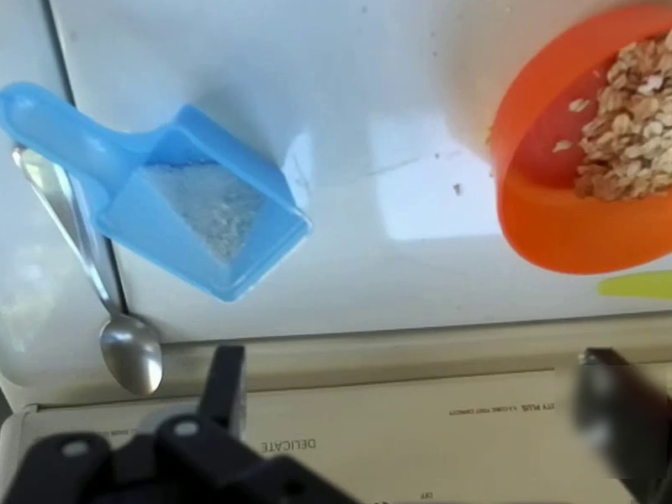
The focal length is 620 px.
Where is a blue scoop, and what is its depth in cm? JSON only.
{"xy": [161, 236], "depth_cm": 27.6}
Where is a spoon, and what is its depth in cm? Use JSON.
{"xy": [132, 353], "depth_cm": 35.8}
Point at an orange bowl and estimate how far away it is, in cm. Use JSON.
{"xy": [641, 236], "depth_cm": 29.5}
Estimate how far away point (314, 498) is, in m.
0.089
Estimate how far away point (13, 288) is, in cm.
33.4
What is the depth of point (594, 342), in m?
0.411
